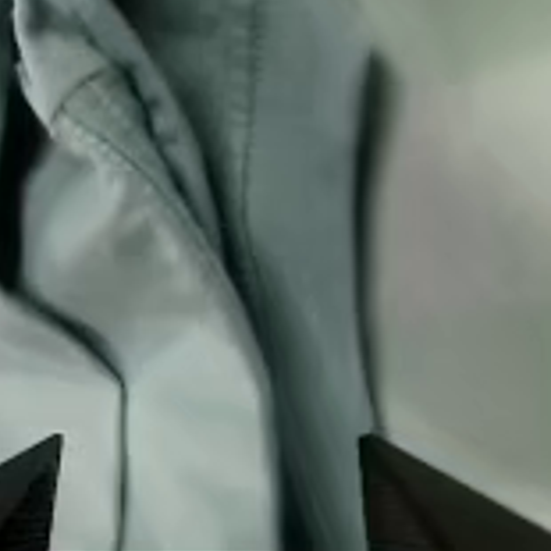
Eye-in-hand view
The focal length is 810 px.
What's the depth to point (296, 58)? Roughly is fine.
6 in
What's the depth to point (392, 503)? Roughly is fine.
7 in
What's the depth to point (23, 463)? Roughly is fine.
7 in
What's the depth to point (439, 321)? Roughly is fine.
6 in
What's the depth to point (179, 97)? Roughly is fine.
7 in
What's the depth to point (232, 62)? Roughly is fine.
7 in
